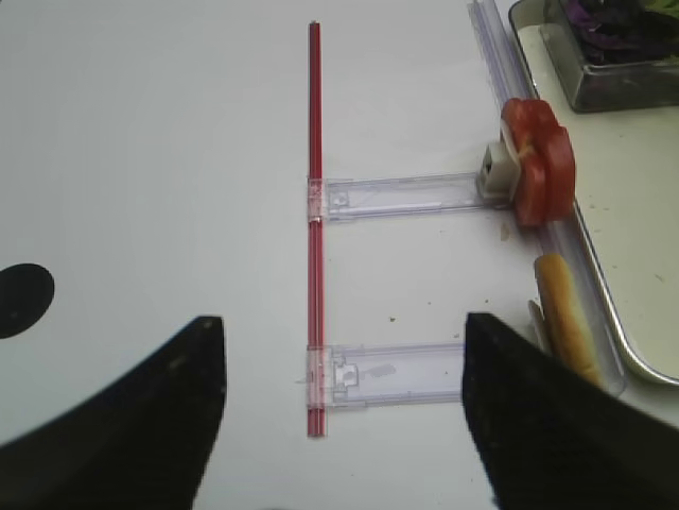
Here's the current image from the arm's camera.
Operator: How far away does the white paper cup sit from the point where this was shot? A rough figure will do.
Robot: I can't spot any white paper cup.
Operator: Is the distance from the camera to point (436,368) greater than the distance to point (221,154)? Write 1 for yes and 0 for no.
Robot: 0
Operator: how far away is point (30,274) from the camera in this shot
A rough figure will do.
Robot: It's 14 inches away.
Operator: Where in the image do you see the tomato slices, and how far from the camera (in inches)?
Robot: (541,159), 11 inches
